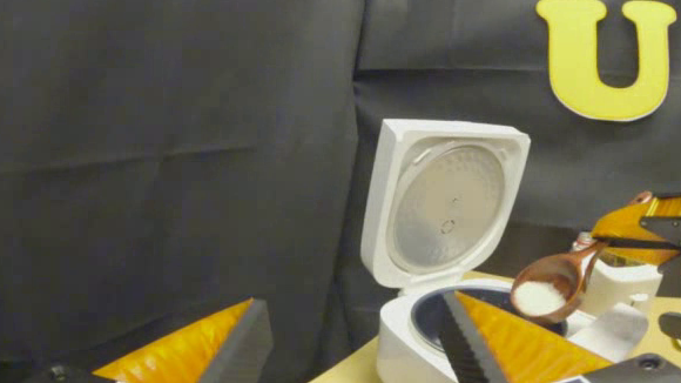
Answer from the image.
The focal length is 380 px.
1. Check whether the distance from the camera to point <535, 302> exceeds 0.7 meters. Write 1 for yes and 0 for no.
0
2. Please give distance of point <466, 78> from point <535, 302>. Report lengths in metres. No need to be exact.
0.72 meters
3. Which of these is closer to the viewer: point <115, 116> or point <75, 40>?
point <75, 40>
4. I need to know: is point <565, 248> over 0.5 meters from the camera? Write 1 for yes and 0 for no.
1
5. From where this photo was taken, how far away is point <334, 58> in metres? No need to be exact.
0.96 meters
